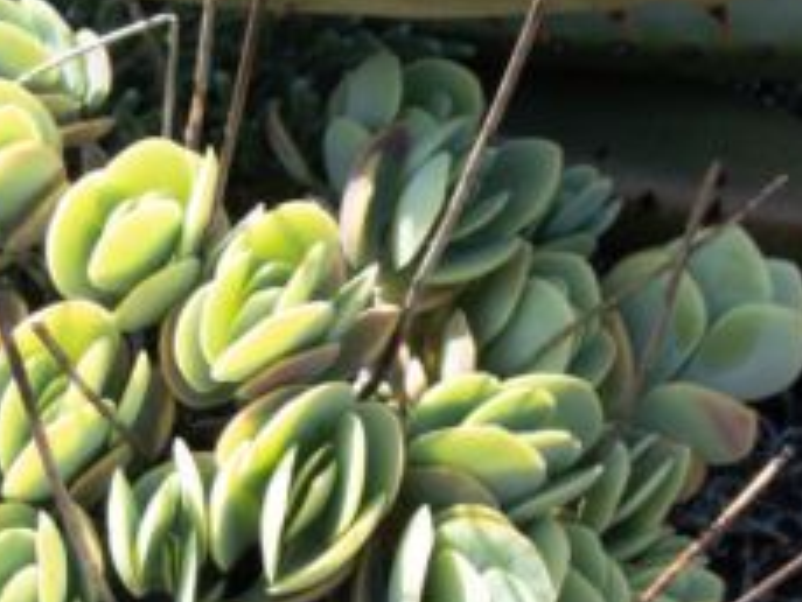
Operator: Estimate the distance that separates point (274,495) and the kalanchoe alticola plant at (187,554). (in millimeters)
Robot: 29 millimeters
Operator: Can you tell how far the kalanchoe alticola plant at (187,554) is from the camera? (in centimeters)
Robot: 77.8 centimeters
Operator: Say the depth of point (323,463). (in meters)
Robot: 0.790 meters
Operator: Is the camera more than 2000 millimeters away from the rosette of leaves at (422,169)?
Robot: No
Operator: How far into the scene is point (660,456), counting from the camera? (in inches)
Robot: 33.3 inches
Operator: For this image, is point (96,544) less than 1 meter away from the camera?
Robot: Yes
